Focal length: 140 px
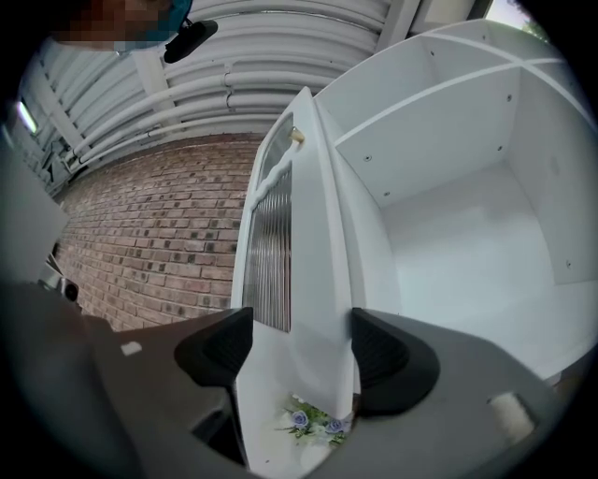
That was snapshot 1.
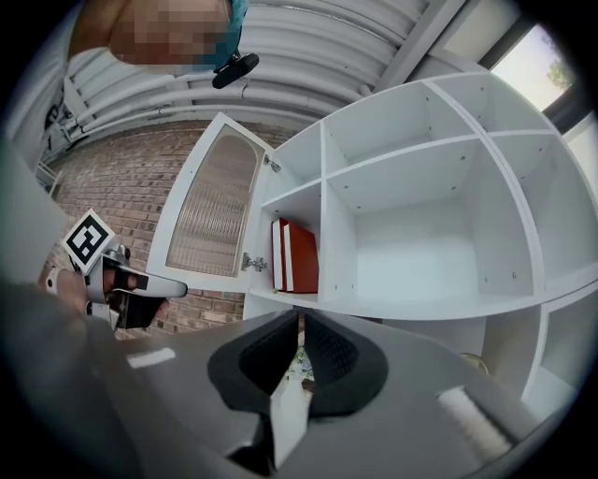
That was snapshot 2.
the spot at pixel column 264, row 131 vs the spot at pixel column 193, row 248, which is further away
The spot at pixel column 264, row 131 is the farther one.
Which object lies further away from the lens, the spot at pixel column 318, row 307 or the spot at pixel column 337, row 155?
My answer is the spot at pixel column 337, row 155.
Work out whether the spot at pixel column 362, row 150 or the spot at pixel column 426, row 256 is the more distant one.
The spot at pixel column 362, row 150 lies farther out.
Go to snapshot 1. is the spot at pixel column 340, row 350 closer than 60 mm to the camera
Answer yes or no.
No.
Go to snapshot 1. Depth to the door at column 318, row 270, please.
117 mm.
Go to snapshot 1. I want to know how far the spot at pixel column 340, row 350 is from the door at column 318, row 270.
Best guess: 67 mm.
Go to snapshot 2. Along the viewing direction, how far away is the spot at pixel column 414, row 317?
163 mm from the camera.
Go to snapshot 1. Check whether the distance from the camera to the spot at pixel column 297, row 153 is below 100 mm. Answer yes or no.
No.
